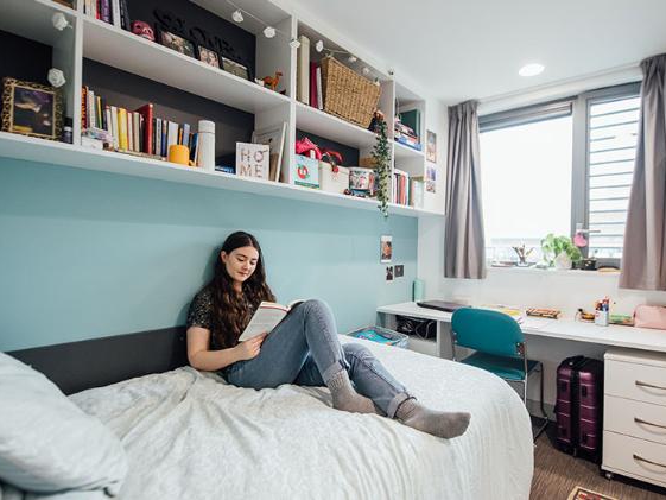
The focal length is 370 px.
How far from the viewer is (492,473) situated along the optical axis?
1296 millimetres

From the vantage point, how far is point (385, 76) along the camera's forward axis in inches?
95.8

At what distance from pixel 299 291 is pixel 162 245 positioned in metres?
0.86

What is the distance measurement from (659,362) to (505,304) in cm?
109

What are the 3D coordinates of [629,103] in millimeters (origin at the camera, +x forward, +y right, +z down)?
(2487, 2033, -998)

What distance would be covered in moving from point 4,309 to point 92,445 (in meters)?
0.81

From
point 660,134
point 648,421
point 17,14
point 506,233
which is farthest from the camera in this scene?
point 506,233

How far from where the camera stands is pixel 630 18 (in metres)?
1.87

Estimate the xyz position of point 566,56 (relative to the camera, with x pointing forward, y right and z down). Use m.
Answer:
(2.26, 1.45, -1.19)

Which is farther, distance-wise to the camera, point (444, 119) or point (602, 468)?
point (444, 119)

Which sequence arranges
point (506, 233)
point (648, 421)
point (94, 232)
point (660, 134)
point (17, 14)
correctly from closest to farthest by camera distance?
point (17, 14) < point (94, 232) < point (648, 421) < point (660, 134) < point (506, 233)

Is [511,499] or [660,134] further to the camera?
[660,134]

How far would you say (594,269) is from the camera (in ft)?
8.28

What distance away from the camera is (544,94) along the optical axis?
8.91 ft

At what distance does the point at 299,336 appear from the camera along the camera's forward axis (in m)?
1.50

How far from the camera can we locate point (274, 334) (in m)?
1.53

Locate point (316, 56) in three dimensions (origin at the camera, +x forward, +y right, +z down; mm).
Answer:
(2271, -97, -1173)

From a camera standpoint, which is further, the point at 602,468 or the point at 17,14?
the point at 602,468

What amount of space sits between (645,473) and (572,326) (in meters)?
0.79

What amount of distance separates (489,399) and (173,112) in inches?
71.1

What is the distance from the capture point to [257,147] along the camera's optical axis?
1.76 metres

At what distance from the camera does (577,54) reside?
2230mm

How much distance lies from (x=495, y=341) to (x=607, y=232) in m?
1.22
